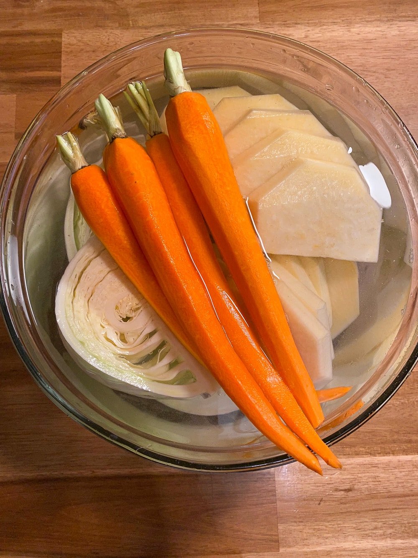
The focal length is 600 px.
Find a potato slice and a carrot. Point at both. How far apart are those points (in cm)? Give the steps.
Potato slice: at (317, 212), depth ≈ 34.3 cm
Carrot: at (217, 277), depth ≈ 34.4 cm
Gap across the image ≈ 6.8 cm
Depth gap = 34.4 − 34.3 = 0.1 cm
Distance = √(gap across the image² + depth gap²) = √(6.8² + 0.1²) = 6.8 cm
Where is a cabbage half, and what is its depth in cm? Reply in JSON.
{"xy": [122, 332], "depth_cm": 34.8}
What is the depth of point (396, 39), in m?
0.442
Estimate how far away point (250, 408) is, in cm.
32.6
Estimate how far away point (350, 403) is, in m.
0.366
